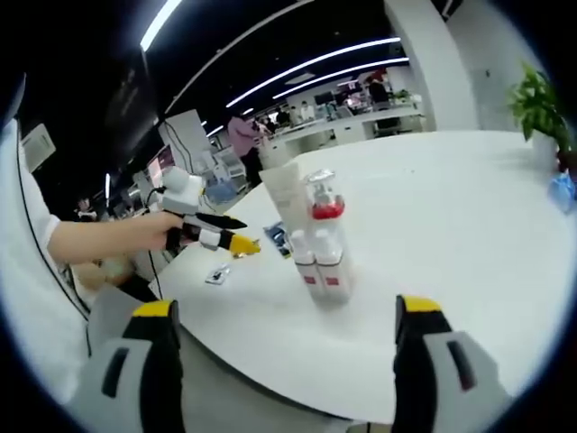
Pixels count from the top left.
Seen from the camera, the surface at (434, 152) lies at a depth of 52.1 centimetres.
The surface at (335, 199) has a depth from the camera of 21.7 centimetres.
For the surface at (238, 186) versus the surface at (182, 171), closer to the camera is the surface at (182, 171).
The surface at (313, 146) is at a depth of 344.2 centimetres.
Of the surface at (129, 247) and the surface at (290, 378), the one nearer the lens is the surface at (290, 378).
